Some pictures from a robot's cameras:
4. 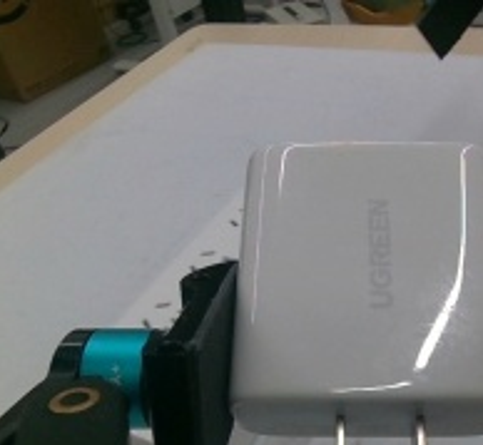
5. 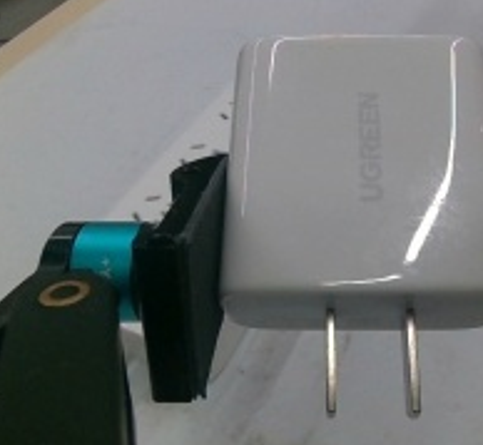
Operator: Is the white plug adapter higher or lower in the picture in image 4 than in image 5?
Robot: Lower
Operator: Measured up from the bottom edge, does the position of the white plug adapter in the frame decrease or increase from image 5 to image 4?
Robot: Decrease
